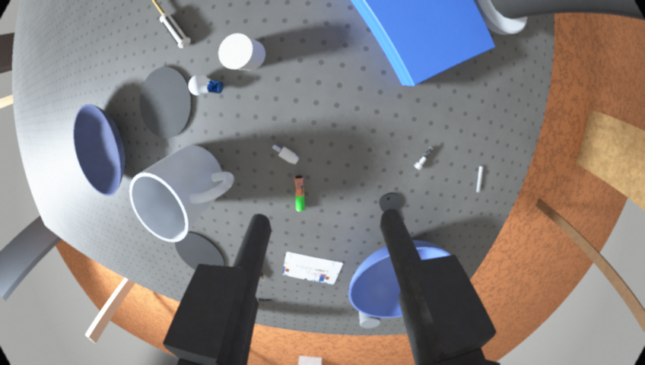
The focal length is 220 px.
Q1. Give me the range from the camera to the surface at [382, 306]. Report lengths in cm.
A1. 32.2 cm

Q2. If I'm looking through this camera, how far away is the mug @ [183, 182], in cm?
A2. 19.4 cm

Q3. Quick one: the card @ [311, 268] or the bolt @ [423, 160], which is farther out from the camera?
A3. the card

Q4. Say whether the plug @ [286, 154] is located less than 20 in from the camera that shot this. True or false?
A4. true

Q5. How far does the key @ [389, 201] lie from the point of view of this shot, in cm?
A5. 27.1 cm

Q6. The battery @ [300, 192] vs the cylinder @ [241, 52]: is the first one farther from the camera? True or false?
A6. true

